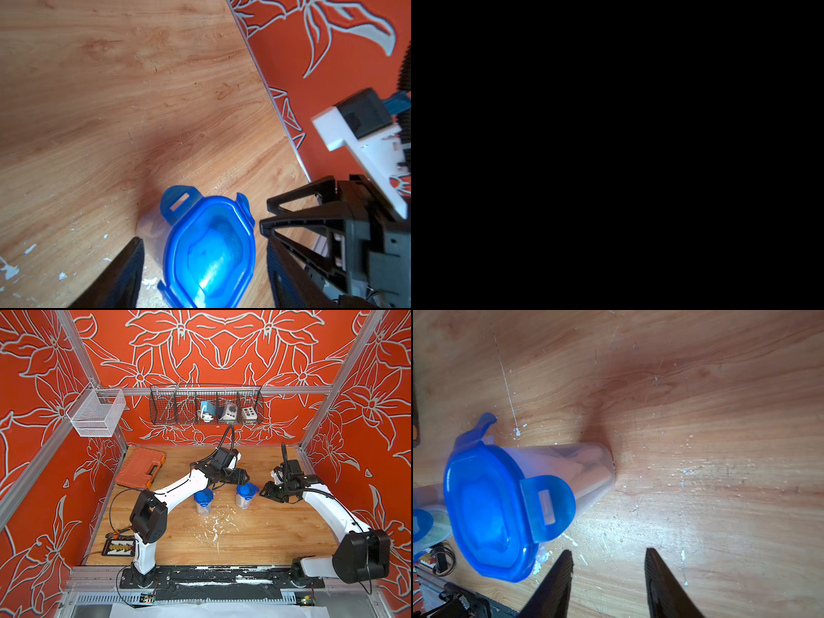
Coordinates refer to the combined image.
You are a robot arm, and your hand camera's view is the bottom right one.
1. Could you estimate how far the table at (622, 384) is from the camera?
Somewhere near 8.2 inches.
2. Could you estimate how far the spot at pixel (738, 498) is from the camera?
Somewhere near 7.2 inches.
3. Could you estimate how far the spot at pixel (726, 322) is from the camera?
Somewhere near 6.4 inches.
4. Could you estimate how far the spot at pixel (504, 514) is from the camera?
Somewhere near 4.2 inches.
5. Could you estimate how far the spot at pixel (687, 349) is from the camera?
Somewhere near 7.0 inches.
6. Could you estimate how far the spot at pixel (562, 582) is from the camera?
Somewhere near 3.0 inches.
